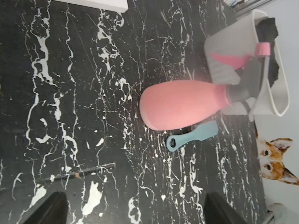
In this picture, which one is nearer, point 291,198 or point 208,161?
point 208,161

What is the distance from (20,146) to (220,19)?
0.654 meters

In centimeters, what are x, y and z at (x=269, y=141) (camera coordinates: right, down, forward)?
(43.5, 9.9, 72.2)

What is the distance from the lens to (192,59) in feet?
1.574

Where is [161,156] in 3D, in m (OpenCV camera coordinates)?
(0.021, 0.080, 0.368)

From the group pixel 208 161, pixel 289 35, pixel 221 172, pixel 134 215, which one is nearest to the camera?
pixel 134 215

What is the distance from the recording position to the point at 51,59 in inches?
9.55

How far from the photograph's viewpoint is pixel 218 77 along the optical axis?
1.642ft

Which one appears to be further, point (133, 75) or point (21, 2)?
point (133, 75)

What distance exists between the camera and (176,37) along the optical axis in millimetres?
442

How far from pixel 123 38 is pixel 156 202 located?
0.939 feet

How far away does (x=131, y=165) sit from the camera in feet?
1.043

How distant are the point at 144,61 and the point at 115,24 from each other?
8.4 centimetres

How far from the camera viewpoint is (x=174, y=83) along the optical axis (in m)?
0.304

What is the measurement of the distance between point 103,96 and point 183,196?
260mm

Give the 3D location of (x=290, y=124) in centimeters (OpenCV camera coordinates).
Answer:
(48.1, 3.5, 67.6)

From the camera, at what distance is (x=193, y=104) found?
0.908ft

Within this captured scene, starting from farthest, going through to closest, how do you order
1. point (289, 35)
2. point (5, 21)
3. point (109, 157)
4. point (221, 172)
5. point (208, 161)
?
point (289, 35)
point (221, 172)
point (208, 161)
point (109, 157)
point (5, 21)

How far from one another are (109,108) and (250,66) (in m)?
0.206

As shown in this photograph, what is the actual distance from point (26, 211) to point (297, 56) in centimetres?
82.9

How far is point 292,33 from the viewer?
660 mm

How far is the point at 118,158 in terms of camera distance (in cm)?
30.2

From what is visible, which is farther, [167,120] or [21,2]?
[167,120]
